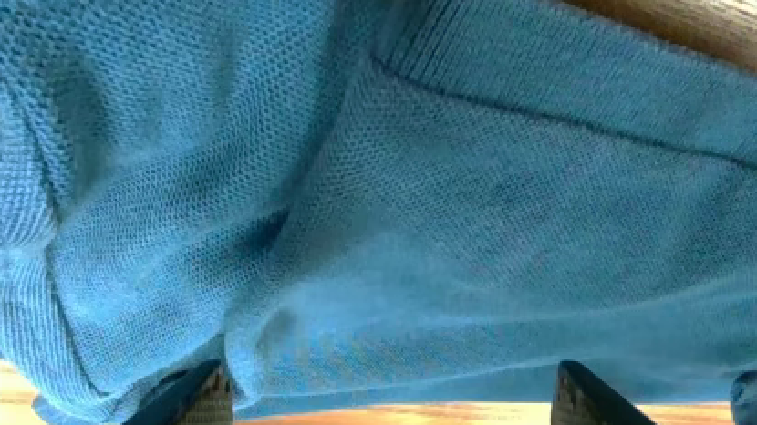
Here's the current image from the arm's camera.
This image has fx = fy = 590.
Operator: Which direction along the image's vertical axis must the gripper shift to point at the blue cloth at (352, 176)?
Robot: That's a move up.
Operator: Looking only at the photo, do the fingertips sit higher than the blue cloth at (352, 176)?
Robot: No.
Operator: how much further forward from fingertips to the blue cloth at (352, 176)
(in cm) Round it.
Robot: Something like 4 cm.
